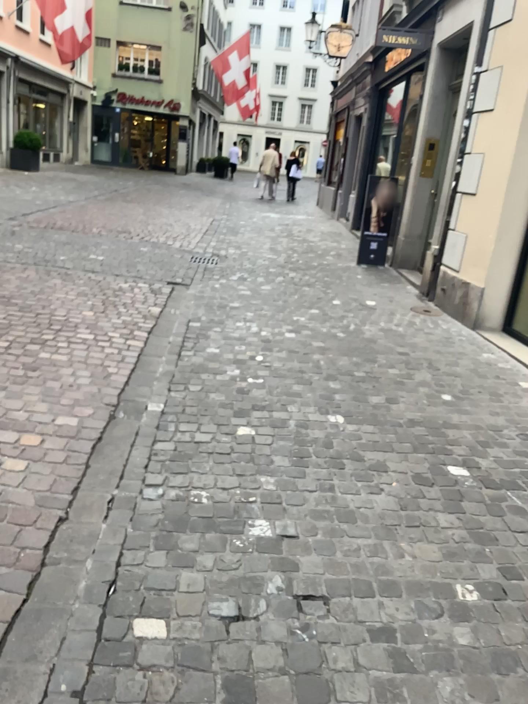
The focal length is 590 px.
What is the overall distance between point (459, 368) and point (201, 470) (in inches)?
101

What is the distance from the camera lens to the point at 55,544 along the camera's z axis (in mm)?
2084

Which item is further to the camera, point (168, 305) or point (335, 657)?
point (168, 305)

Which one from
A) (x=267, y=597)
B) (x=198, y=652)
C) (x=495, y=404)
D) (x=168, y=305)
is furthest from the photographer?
(x=168, y=305)

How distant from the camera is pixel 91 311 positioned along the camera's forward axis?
4590 mm

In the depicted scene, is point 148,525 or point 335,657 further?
point 148,525

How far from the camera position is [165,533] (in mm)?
2193

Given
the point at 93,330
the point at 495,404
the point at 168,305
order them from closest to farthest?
the point at 495,404 < the point at 93,330 < the point at 168,305

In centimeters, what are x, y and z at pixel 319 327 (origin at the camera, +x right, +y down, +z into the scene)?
(46, -14, 490)

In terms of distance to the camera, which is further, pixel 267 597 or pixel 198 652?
pixel 267 597

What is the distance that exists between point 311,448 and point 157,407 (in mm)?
895

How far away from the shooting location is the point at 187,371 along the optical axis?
3785mm

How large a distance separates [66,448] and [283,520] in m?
1.08

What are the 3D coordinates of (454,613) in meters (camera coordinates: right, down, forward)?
(0.62, 0.88, 1.93)

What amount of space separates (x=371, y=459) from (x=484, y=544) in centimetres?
72

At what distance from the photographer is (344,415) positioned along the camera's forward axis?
3393 mm

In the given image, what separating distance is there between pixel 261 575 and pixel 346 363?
240cm

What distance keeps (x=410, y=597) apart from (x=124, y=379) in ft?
7.05

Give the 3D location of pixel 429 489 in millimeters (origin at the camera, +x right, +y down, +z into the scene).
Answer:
(752, 658, 2674)

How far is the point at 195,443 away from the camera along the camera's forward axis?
115 inches

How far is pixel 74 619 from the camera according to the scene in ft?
5.78

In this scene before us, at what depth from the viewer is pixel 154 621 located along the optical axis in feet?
5.83

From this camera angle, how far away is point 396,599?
1965mm
